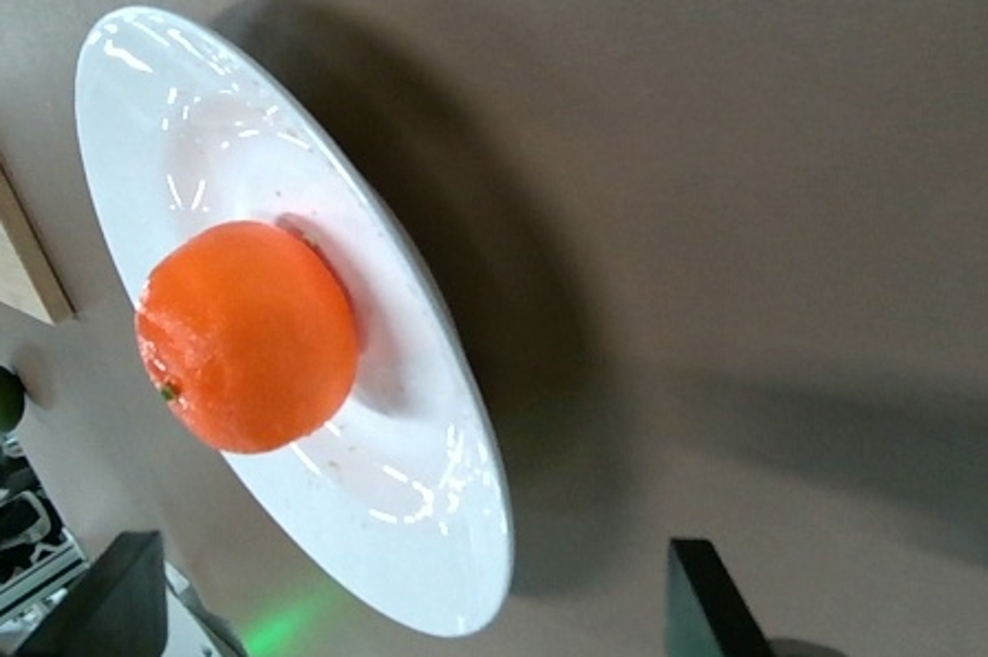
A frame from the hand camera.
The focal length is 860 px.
The alignment correction needed for the orange @ (245, 325) in the gripper's own frame is 2.3 inches left and 1.0 inches up.
Centering the tool tip on the white plate @ (393, 494) calls for a sideways translation of 0.8 inches left.
The orange @ (245, 325) has a depth from the camera of 10.0 inches.
Moving straight along its axis, the tool tip reaches the level of the white plate @ (393, 494) after 5.6 inches.
